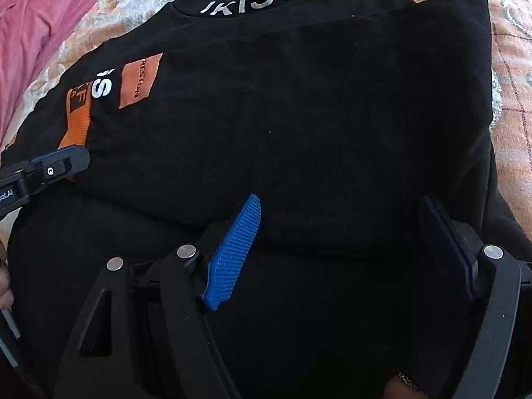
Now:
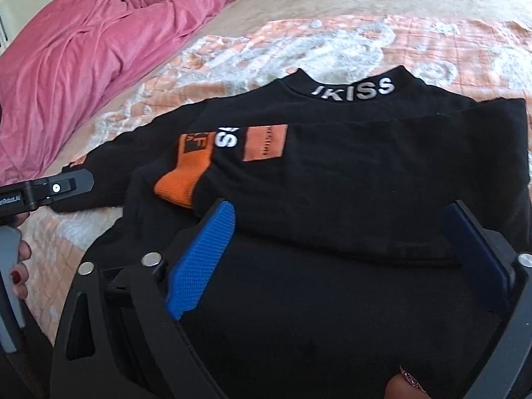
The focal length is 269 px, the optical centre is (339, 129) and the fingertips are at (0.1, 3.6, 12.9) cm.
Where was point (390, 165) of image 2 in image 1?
[273, 91]
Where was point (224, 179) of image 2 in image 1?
[101, 138]
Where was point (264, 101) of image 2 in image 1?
[151, 31]
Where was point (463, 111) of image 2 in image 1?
[392, 12]
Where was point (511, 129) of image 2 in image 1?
[464, 36]
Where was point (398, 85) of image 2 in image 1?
out of view
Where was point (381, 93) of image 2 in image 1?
out of view
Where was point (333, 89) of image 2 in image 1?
[225, 3]
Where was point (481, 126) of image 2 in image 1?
[418, 30]
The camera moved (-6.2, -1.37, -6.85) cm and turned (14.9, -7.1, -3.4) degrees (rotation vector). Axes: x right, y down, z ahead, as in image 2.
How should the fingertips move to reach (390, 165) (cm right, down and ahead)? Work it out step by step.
Same point in image 1: (273, 91)
Lens distortion: small
With the camera's turn undone = (273, 91) rotated by (-14.9, 7.1, 3.4) degrees = (308, 159)
Parallax in x = 308 - 390 = -82 px
Pixels from centre = 308 - 339 = -31 px
Depth = (focal length × move right - pixels from centre × move ahead) / parallax = (269 × (-6.2) - (-31) × (-6.85)) / (-82) = (-1667.8 - 212.35) / (-82) = -1880.15 / (-82) = 22.9 cm
Right of the camera ≈ 4.5 cm
Down from the camera ≈ 3.1 cm
From the fingertips = (right, down, depth) - fingertips = (4.5, 3.1, 22.9) - (0.1, 3.6, 12.9) = (4.4, -0.5, 10.0) cm
Would the fingertips close on that exact spot? no
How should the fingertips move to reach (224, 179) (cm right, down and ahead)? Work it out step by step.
Same point in image 1: (101, 138)
Lens distortion: too large to triangulate
Depth by eye ≈ 22.6 cm
Right of the camera ≈ -10.4 cm
Down from the camera ≈ 4.6 cm
From the fingertips = (right, down, depth) - fingertips = (-10.4, 4.6, 22.6) - (0.1, 3.6, 12.9) = (-10.5, 1.0, 9.7) cm
Would the fingertips close on that exact spot? no
